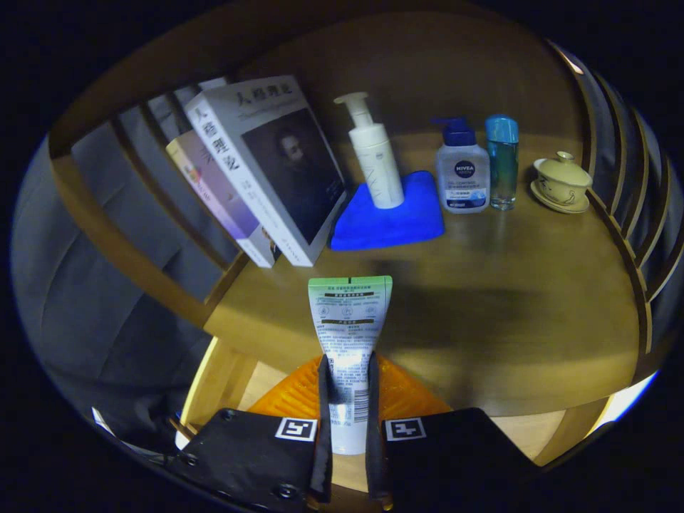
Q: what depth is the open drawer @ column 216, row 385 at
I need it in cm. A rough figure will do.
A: That's 25 centimetres.
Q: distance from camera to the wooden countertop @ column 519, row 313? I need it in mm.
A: The depth is 152 millimetres.
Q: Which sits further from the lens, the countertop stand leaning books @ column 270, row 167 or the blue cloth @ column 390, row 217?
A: The blue cloth is the farther one.
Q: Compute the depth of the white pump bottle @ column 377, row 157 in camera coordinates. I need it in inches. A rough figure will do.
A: Roughly 10 inches.
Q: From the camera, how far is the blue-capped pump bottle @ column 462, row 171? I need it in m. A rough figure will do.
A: About 0.21 metres from the camera.
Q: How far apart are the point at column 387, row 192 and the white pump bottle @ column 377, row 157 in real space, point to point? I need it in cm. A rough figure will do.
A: Around 5 centimetres, point to point.
